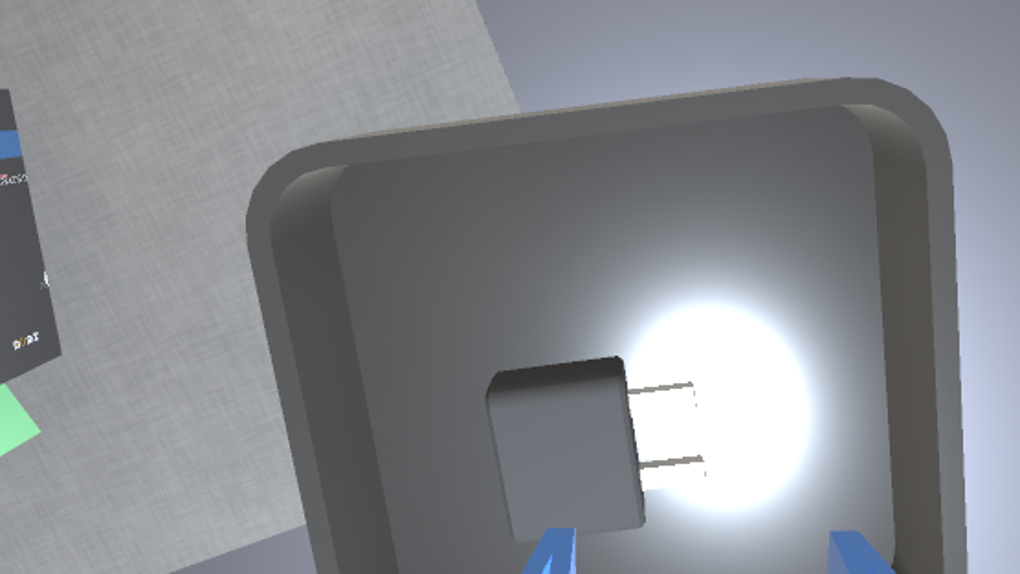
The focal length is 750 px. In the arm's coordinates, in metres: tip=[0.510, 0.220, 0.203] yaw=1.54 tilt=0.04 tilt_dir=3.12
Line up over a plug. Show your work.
Plug: pixel (580, 446)
Where the gripper would land: (661, 309)
Gap right in the image: about -0.022 m
Gap up in the image: about -0.032 m
Image right, in the arm's axes = (cos(yaw), sin(yaw)) = (cos(1.54), sin(1.54)) = (0.031, 1.000)
Image up, in the arm's axes = (-sin(yaw), cos(yaw)) = (-1.000, 0.031)
Move = gap right * image right + gap up * image up = -0.022 * (0.031, 1.000) + (-0.032) * (-1.000, 0.031) = (0.031, -0.023) m
Target = tip + move = (0.510, 0.220) + (0.031, -0.023) = (0.541, 0.197) m
Distance to move = sqrt(0.031^2 + (-0.023)^2) = 0.039 m
Already lined up (within 0.02 m)? 0.039 >= 0.02, so no
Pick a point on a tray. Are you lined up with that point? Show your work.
Tray: pixel (666, 283)
Where the gripper would land: (661, 309)
Gap right in the image: about 0.001 m
Gap up in the image: about 0.008 m
Image right, in the arm's axes = (cos(yaw), sin(yaw)) = (cos(1.54), sin(1.54)) = (0.031, 1.000)
Image up, in the arm's axes = (-sin(yaw), cos(yaw)) = (-1.000, 0.031)
Move = gap right * image right + gap up * image up = 0.001 * (0.031, 1.000) + 0.008 * (-1.000, 0.031) = (-0.008, 0.001) m
Target = tip + move = (0.510, 0.220) + (-0.008, 0.001) = (0.502, 0.221) m
Distance to move = sqrt((-0.008)^2 + 0.001^2) = 0.008 m
Lined up (within 0.02 m)? 0.008 < 0.02, so yes
